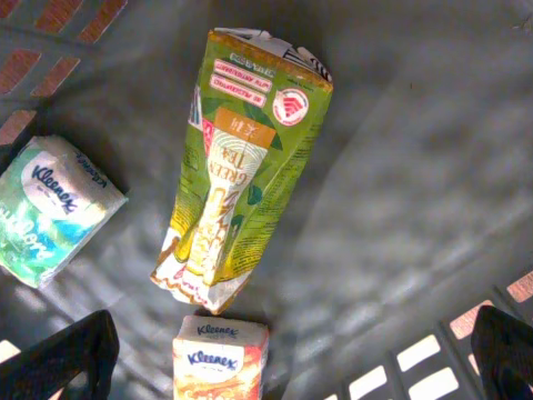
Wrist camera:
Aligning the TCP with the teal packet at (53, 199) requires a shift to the left.
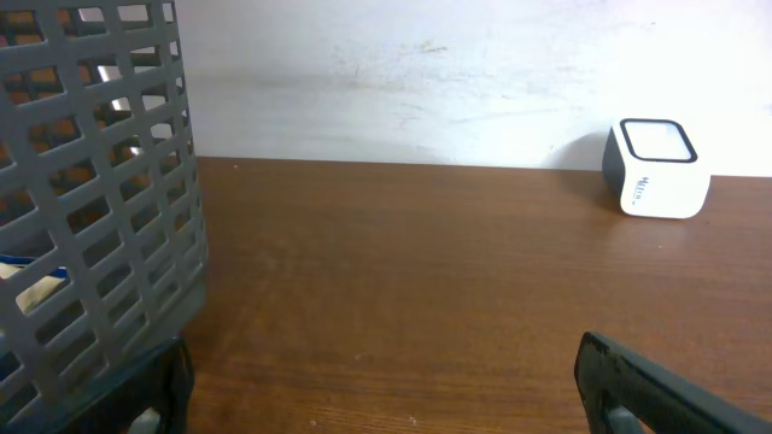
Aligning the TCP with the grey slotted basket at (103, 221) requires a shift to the left.
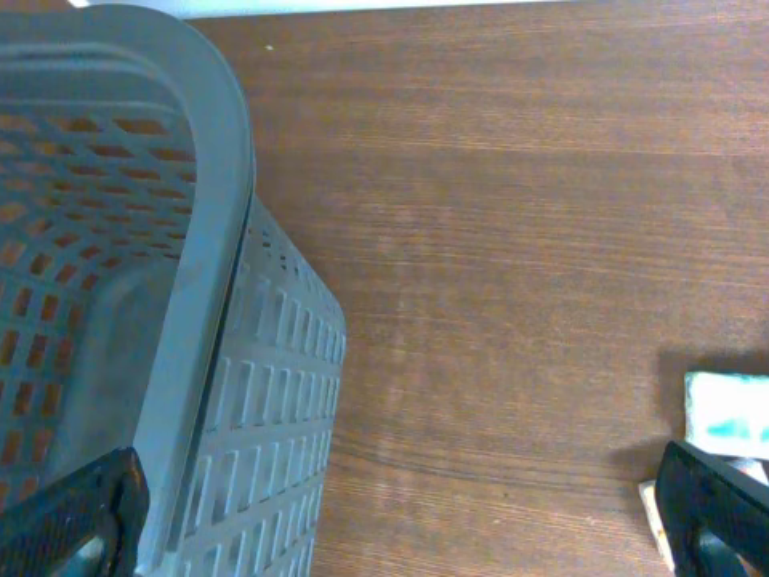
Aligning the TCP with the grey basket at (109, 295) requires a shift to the left.
